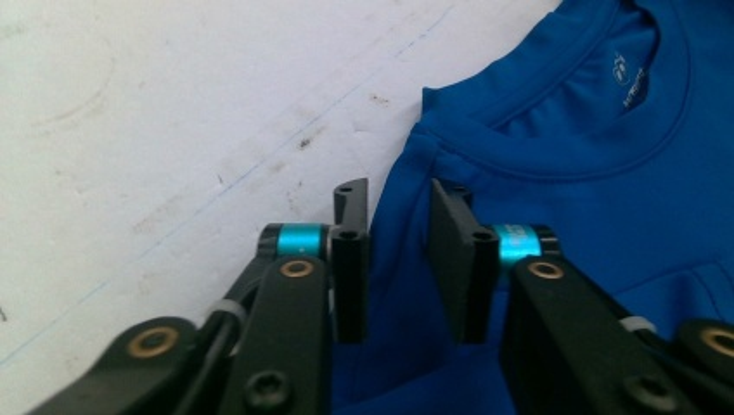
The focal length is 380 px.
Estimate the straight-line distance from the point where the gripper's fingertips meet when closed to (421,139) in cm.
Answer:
2.5

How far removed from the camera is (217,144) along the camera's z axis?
0.13 meters

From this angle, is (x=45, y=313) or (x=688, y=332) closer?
(x=688, y=332)

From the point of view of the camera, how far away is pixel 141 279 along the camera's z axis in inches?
4.16

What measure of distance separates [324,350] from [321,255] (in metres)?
0.03

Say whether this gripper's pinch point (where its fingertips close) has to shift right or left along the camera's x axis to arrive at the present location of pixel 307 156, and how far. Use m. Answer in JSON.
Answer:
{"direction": "left", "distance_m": 0.030}

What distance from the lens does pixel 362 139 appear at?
0.424ft

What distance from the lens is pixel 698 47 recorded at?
5.96 inches

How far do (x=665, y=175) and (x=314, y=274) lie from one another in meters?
0.12

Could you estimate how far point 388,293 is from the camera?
9.3cm

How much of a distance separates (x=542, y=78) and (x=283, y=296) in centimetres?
12.6

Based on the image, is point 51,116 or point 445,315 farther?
point 51,116

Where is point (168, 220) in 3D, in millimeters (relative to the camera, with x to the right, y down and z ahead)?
(-60, 4, 114)

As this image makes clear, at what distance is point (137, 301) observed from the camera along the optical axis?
103mm

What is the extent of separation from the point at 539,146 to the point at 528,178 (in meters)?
0.01

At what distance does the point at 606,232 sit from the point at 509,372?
0.07m

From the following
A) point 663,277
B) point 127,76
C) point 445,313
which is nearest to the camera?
point 445,313

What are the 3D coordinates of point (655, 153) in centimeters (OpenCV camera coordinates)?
(9.9, -1.9, 12.8)

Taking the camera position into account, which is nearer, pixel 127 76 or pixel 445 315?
pixel 445 315

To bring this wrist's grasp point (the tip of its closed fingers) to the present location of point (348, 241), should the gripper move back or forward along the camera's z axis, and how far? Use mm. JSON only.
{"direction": "back", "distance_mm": 36}

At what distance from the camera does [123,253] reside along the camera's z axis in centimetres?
10.9

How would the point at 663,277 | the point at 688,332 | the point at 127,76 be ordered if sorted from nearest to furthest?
the point at 688,332, the point at 663,277, the point at 127,76

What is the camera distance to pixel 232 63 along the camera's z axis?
0.466 feet

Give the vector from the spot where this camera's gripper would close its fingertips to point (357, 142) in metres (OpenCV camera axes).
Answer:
(-0.013, -0.024, 0.017)

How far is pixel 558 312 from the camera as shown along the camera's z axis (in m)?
0.06

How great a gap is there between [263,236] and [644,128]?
0.441 feet

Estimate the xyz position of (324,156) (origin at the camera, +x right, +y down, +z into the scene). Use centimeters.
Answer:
(-1.4, -1.7, 12.6)
